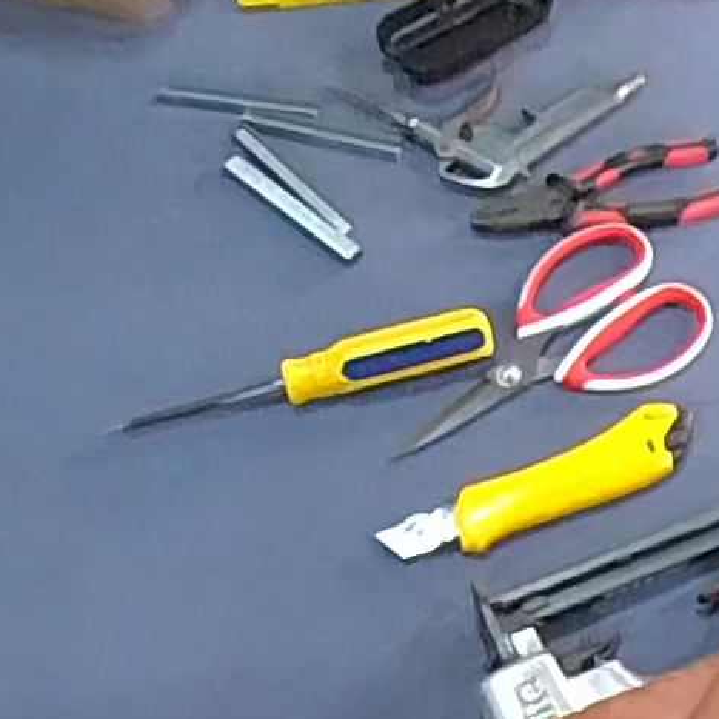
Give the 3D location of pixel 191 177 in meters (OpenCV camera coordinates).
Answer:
(-0.100, -0.108, 0.676)

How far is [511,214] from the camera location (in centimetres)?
63.9

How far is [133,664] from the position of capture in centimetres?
53.1

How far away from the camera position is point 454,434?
0.580 meters

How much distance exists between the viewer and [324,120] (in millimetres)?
695

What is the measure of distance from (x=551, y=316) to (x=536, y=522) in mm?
123

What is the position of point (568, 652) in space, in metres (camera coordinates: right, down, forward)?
(0.101, 0.141, 0.509)

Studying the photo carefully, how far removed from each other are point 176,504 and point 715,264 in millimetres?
330

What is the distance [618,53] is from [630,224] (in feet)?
0.451

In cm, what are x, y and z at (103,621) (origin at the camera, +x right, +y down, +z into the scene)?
(-12.7, 13.0, 54.4)

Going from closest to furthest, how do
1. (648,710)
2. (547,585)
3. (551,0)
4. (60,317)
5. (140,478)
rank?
(648,710), (547,585), (140,478), (60,317), (551,0)

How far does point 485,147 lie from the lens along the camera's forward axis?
26.13 inches

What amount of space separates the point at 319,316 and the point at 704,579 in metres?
0.254

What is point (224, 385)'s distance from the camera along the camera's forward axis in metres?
0.600

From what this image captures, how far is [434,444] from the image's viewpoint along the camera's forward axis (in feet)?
1.898

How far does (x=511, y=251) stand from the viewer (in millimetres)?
630

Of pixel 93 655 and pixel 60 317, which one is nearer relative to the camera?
pixel 93 655

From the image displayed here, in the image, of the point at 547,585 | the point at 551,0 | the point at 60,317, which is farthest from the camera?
the point at 551,0

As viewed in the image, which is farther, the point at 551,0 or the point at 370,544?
the point at 551,0

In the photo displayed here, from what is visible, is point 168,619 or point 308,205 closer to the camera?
point 168,619

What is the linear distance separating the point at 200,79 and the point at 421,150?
151mm

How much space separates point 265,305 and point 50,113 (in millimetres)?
207

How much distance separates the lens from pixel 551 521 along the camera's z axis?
1.799ft
